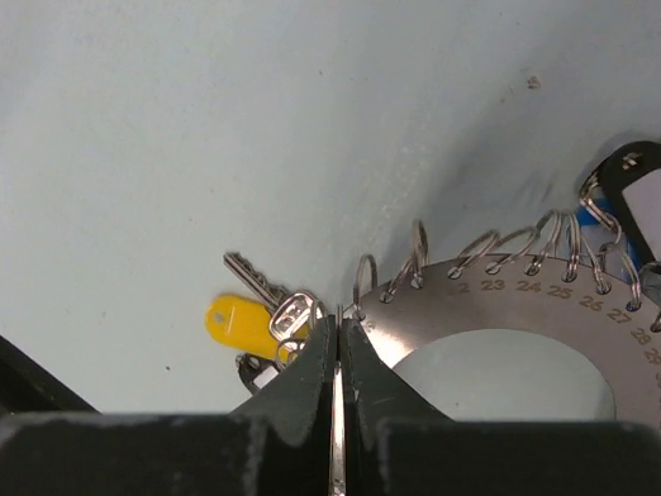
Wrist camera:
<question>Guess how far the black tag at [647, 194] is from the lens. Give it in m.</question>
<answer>Depth: 0.160 m.</answer>
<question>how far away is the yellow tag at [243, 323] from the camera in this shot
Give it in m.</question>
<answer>The yellow tag at [243, 323] sits about 0.220 m away.</answer>
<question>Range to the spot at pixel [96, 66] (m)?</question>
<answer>That's 0.215 m.</answer>
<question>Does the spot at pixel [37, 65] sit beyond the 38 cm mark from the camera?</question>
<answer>no</answer>
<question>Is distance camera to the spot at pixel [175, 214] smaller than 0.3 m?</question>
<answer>yes</answer>
